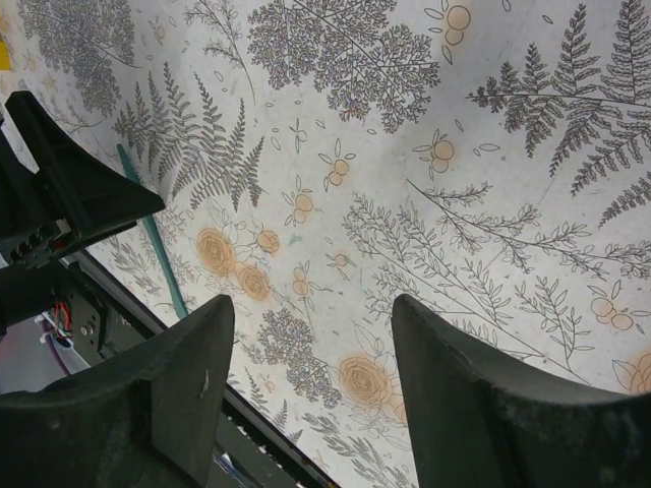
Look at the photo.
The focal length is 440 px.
Estimate the true distance between the spot at [390, 151] and the spot at [306, 281]. Use cm.
=> 10.7cm
I'd like to know the distance between the spot at [353, 97] and the spot at [649, 204]. Use cm.
=> 14.7cm
Depth-wise, the spot at [406, 72] or the spot at [649, 204]: which comes first?
=> The spot at [649, 204]
